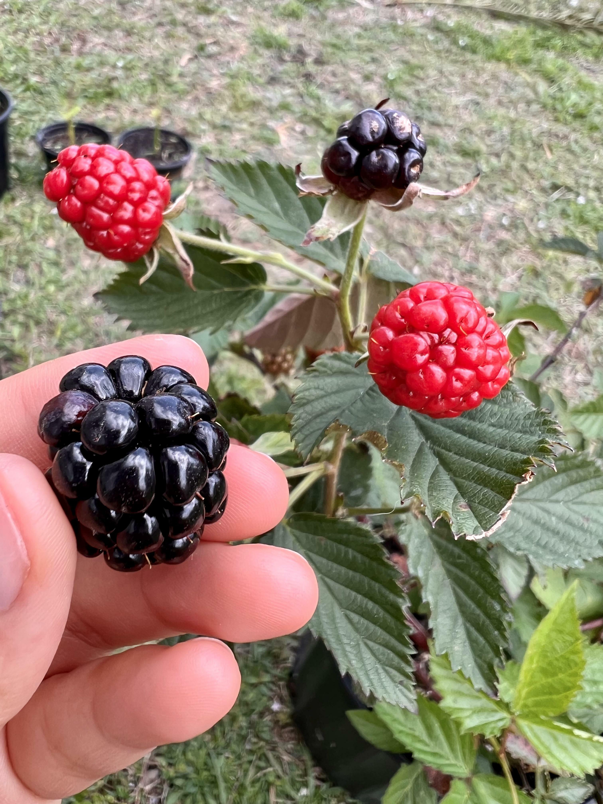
Input: Please report the distance between the lens and the ripe black blackberry @ x=136, y=461. Report lengths in cm. No need to be exact. Format: JSON
Output: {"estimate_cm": 11}
Input: I need the width of the red unripe blackberry @ x=437, y=351. Report lengths in cm. No need to be exact. Format: JSON
Output: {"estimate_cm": 2}
Input: Say how far the red unripe blackberry @ x=437, y=351 is from the blackberry stem @ x=258, y=258. Report lengths in cm. No need to be exact. Format: JSON
Output: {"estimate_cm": 4}
Input: How far is the red unripe blackberry @ x=437, y=351 from me, looking through this camera (cm)? No need to be exact. Format: JSON
Output: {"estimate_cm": 12}
